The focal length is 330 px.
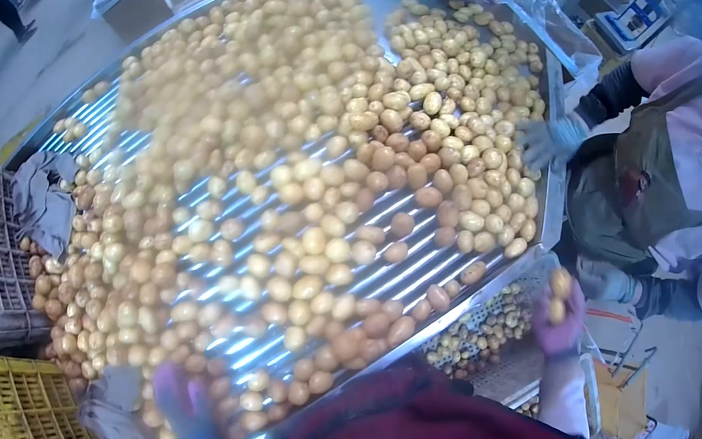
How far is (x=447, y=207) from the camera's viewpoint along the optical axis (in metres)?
0.584

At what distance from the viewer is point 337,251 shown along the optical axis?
551 mm

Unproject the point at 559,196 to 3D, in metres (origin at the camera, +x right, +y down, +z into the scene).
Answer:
(0.441, -0.064, 0.591)

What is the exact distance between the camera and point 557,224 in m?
0.579

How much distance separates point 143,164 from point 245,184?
21.0 cm

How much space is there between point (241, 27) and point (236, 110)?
0.275 meters

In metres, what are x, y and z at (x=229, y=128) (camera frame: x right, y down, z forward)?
(-0.219, -0.175, 0.562)

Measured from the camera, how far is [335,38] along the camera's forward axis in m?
0.641

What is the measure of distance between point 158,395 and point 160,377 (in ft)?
0.132

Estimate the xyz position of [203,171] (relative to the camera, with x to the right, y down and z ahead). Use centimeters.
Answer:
(-27.2, -9.7, 56.5)

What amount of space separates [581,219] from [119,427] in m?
1.022

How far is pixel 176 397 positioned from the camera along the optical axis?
1.288 feet

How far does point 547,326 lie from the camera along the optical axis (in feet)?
1.466

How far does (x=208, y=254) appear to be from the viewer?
0.536 m

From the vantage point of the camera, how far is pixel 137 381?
1.482ft

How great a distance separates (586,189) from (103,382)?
1101mm

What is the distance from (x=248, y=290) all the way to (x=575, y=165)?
0.735 meters

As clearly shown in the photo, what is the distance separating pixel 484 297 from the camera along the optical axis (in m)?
0.528
